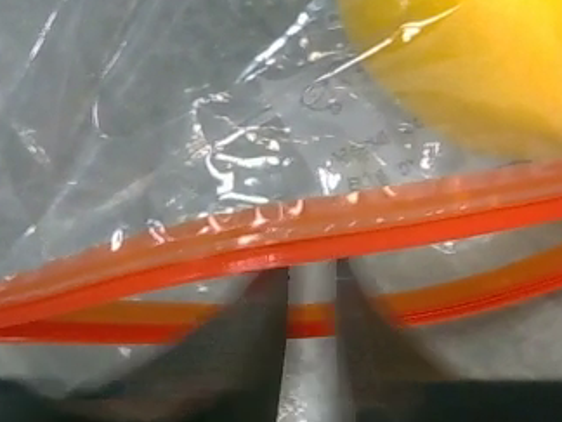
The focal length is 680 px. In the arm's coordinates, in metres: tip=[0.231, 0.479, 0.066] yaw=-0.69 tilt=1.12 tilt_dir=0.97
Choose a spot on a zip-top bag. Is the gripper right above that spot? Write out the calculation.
Zip-top bag: at (96, 30)
Spot straight below the gripper: (310, 267)
Offset right in the image ~ -0.086 m
Offset up in the image ~ 0.086 m
Image right, in the arm's axes = (cos(yaw), sin(yaw)) = (cos(-0.69), sin(-0.69)) = (0.771, -0.637)
Image up, in the arm's axes = (-sin(yaw), cos(yaw)) = (0.637, 0.771)
Move = offset right * image right + offset up * image up = -0.086 * (0.771, -0.637) + 0.086 * (0.637, 0.771) = (-0.012, 0.121) m
Target = tip + move = (0.231, 0.479) + (-0.012, 0.121) = (0.219, 0.600) m
Distance to move = sqrt((-0.012)**2 + 0.121**2) = 0.122 m
Lined up (within 0.02 m)? 0.122 >= 0.02, so no
